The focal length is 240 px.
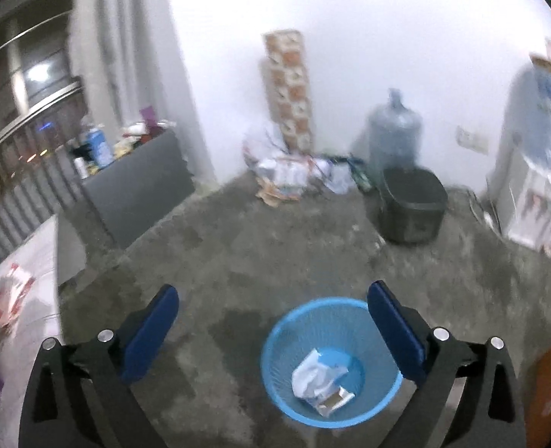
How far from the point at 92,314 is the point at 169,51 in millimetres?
1296

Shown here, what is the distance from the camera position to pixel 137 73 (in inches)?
39.23

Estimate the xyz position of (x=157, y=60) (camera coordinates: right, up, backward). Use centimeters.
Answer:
(-66.8, 92.5, -97.0)

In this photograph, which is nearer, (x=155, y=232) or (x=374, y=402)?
(x=374, y=402)

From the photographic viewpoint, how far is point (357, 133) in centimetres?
118.4

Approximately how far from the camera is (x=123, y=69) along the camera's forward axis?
90.8 centimetres

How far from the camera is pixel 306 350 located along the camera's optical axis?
1.628 feet

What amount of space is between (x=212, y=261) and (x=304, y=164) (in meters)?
0.620

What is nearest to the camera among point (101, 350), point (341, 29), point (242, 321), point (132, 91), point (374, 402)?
point (101, 350)

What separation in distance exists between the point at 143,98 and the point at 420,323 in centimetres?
156.0

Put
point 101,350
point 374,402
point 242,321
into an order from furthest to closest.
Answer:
point 242,321 > point 374,402 > point 101,350

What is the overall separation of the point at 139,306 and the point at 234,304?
381 millimetres

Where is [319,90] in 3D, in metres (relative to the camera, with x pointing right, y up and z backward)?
(0.248, 0.742, -1.147)

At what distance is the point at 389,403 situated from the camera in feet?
1.276

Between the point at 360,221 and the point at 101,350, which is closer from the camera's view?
the point at 101,350

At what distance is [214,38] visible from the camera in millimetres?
913

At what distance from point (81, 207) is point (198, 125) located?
1.499m

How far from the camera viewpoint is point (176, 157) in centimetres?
113.5

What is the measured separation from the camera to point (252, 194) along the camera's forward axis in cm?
117.8

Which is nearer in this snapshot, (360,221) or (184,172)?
(360,221)

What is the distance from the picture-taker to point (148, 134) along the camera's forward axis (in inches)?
39.40

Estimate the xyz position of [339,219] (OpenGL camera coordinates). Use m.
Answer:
(0.259, 0.020, -0.932)

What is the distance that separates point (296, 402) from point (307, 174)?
0.928 metres
